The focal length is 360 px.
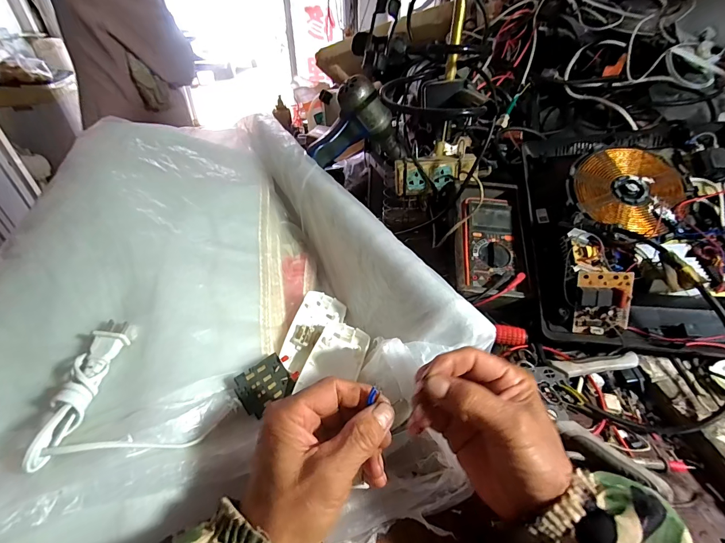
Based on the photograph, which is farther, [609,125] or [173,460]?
[609,125]

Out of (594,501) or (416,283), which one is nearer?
(594,501)

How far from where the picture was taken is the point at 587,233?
454 millimetres

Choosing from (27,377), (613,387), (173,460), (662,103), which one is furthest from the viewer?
(662,103)

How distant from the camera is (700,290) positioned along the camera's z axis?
1.249 ft

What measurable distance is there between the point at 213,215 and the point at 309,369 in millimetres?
238

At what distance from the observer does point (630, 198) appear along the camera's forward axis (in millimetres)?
492

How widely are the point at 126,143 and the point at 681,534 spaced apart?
681mm

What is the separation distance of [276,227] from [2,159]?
1.563 meters

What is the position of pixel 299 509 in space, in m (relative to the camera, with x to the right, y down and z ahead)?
(-0.036, 0.135, 0.203)

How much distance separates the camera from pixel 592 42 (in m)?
0.808

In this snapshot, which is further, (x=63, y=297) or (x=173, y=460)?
(x=63, y=297)

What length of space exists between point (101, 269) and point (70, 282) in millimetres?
27

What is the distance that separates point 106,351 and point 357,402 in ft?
0.693

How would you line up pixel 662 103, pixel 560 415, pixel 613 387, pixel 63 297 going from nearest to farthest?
pixel 63 297
pixel 560 415
pixel 613 387
pixel 662 103

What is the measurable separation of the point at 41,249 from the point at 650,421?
65.2 centimetres

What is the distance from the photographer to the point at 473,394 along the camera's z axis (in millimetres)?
237

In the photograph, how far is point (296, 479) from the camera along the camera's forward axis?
0.212m

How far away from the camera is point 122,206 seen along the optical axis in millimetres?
406

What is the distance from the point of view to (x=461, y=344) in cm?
32.8

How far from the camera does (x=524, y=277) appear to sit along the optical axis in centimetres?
47.0

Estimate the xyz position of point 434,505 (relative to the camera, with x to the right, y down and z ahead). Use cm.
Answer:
(6.0, 19.6, 29.8)

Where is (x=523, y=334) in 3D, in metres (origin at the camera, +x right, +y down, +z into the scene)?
(0.192, 0.076, 0.426)
